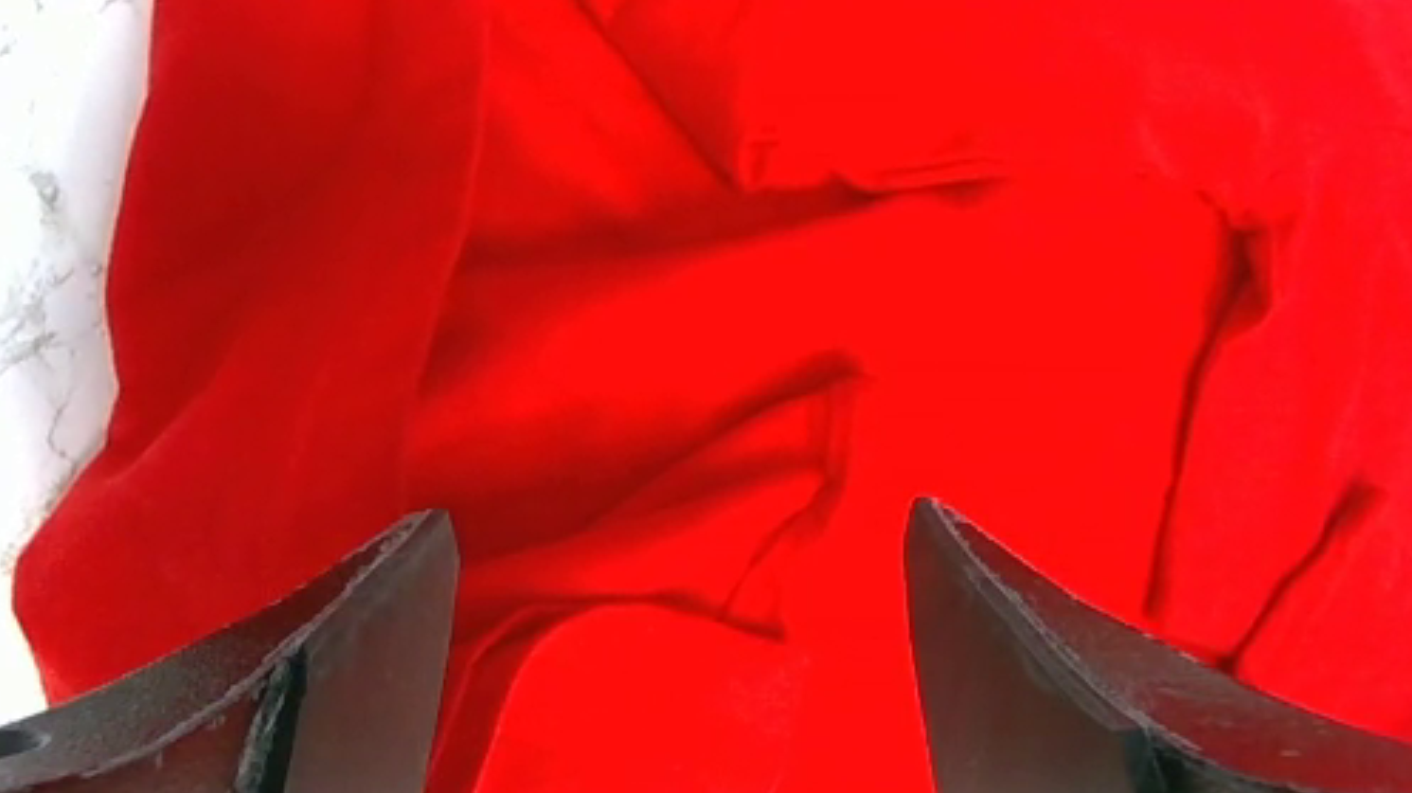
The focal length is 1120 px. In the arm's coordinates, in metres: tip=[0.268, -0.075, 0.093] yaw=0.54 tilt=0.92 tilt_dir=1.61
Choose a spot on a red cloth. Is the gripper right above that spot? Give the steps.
Red cloth: at (711, 137)
Spot straight below the gripper: (467, 460)
Gap right in the picture: about 0.054 m
Gap up in the picture: about 0.063 m
Picture right, in the arm's axes = (cos(yaw), sin(yaw)) = (cos(0.54), sin(0.54)) = (0.858, 0.514)
Picture up, in the arm's axes = (-sin(yaw), cos(yaw)) = (-0.514, 0.858)
Move = gap right * picture right + gap up * picture up = 0.054 * (0.858, 0.514) + 0.063 * (-0.514, 0.858) = (0.014, 0.082) m
Goal = tip + move = (0.268, -0.075) + (0.014, 0.082) = (0.282, 0.007) m
Length of the move = sqrt(0.014^2 + 0.082^2) = 0.083 m
Lined up (within 0.02 m)? 0.083 >= 0.02, so no
